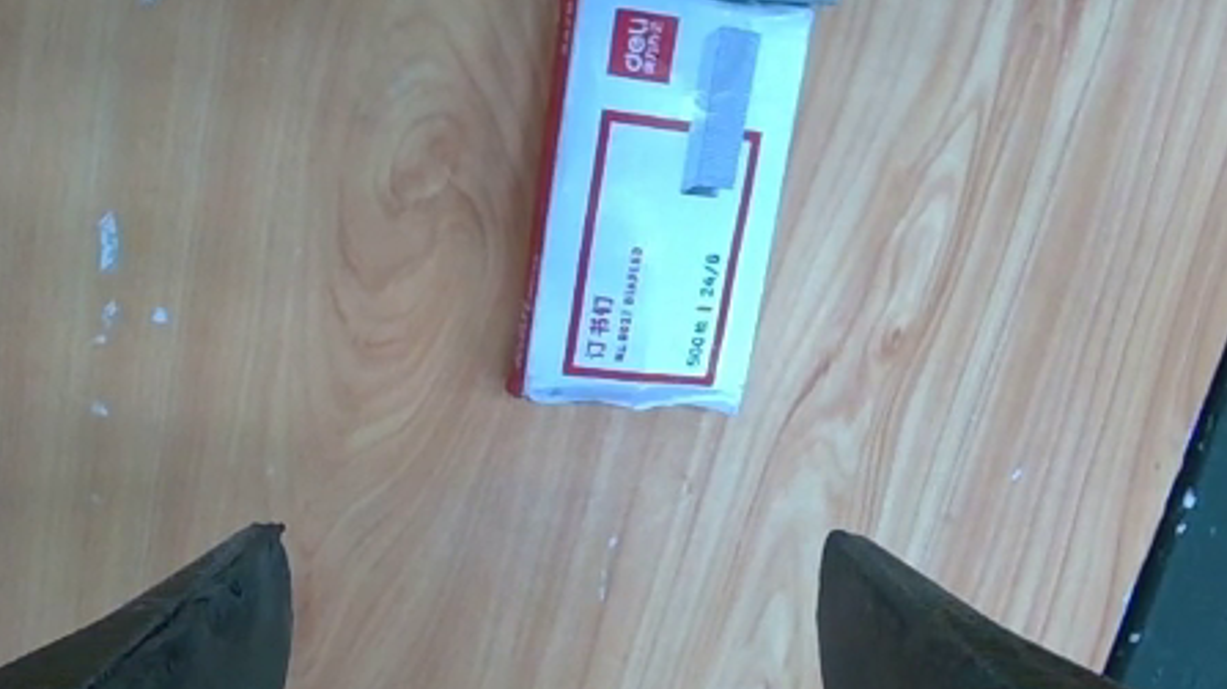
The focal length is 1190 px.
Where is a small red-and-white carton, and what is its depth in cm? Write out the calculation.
Location: (682, 64)
Endpoints: (540, 181), (774, 212)
Apparent size = √((774 − 540)² + (212 − 181)²) = 236 px
Actual size ≈ 3.9 cm
Distance from the camera = focal length × actual size / apparent size = 1190 × 3.9 / 236 = 19.7 cm
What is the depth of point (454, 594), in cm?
21.4
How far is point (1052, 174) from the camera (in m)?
0.22
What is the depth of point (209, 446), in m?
0.20
